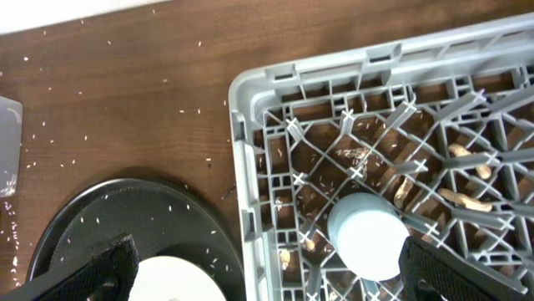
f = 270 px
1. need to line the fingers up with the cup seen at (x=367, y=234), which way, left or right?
right
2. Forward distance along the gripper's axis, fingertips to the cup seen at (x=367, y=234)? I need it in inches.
3.9
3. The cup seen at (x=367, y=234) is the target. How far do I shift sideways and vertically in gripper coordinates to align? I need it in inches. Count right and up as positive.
(3.2, -3.2)
